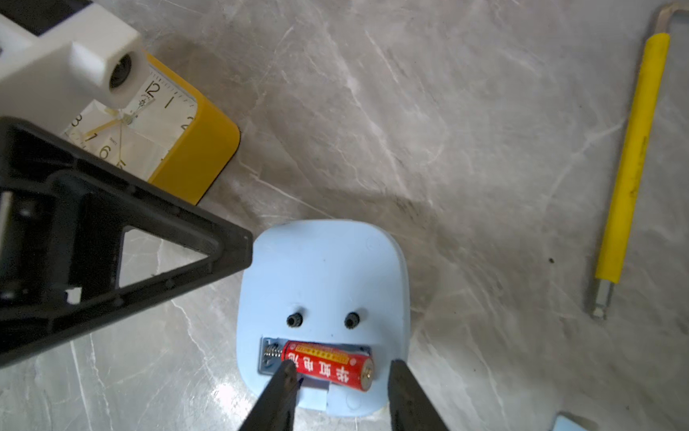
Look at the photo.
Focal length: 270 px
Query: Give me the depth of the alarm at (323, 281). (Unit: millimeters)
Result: 139 millimeters
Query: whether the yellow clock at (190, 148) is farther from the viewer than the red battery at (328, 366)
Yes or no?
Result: yes
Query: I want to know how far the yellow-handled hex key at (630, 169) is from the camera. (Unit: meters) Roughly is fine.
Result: 0.15 meters
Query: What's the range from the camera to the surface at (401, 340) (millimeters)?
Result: 126 millimeters
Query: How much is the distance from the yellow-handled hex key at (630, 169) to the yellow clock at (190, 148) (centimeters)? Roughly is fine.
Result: 26 centimeters
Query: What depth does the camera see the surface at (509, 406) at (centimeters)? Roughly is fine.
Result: 14 centimeters
